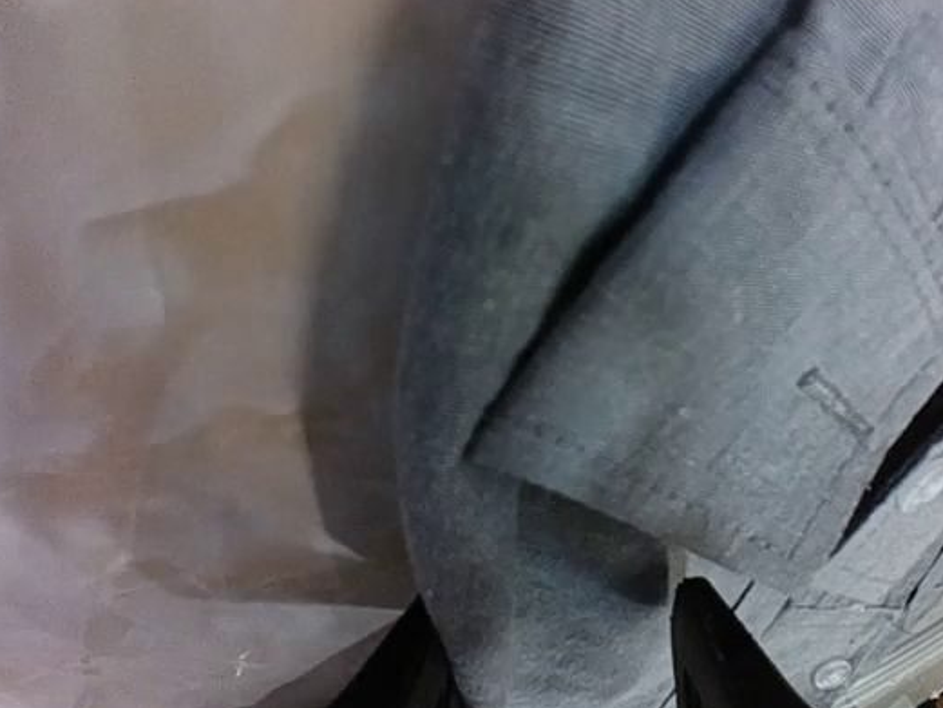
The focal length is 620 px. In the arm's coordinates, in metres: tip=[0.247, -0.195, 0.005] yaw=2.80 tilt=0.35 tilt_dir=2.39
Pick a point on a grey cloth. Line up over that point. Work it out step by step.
Grey cloth: at (781, 104)
Going straight down, the gripper lands at: (567, 609)
Gap right in the image ≈ 0.029 m
Gap up in the image ≈ 0.076 m
Image right, in the arm's axes = (cos(yaw), sin(yaw)) = (cos(2.80), sin(2.80)) = (-0.942, 0.335)
Image up, in the arm's axes = (-sin(yaw), cos(yaw)) = (-0.335, -0.942)
Move = gap right × image right + gap up × image up = 0.029 × (-0.942, 0.335) + 0.076 × (-0.335, -0.942) = (-0.053, -0.062) m
Goal = tip + move = (0.247, -0.195) + (-0.053, -0.062) = (0.194, -0.257) m
Length of the move = √((-0.053)² + (-0.062)²) = 0.082 m
Lined up already (within 0.02 m)? 0.082 ≥ 0.02, so no
